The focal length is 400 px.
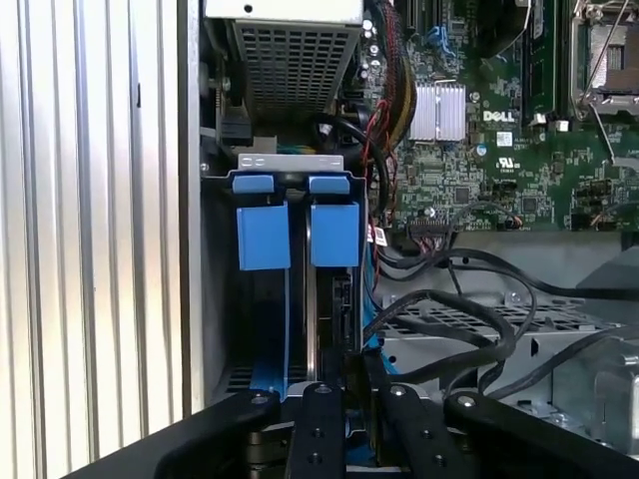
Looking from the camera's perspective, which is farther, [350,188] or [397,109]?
[397,109]

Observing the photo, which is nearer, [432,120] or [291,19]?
[291,19]

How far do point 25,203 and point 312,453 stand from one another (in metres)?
0.313

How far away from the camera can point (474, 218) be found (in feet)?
1.041

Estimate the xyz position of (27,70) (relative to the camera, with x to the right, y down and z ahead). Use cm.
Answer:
(-21.7, -13.0, 29.2)

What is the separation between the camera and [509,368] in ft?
0.780

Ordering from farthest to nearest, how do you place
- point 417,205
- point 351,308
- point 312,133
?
point 417,205 → point 312,133 → point 351,308

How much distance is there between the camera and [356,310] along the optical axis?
6.91 inches

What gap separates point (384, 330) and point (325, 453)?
0.524 feet

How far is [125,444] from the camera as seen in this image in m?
0.303

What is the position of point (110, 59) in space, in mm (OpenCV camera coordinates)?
(-160, -142, 300)

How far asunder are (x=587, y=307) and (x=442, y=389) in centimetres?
14.1

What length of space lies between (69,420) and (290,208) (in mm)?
263

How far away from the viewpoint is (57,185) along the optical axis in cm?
29.6

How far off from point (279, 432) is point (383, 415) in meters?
0.028

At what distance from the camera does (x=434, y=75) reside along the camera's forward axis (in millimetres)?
307

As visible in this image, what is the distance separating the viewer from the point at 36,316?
0.968 ft

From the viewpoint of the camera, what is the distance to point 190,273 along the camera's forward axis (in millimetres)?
151

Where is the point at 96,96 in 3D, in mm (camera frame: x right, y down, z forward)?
(-170, -113, 299)

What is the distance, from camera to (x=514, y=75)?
0.316 meters

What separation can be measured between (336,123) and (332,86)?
0.068ft

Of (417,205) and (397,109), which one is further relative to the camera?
(417,205)

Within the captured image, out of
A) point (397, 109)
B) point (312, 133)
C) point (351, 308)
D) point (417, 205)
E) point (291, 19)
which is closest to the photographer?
point (291, 19)
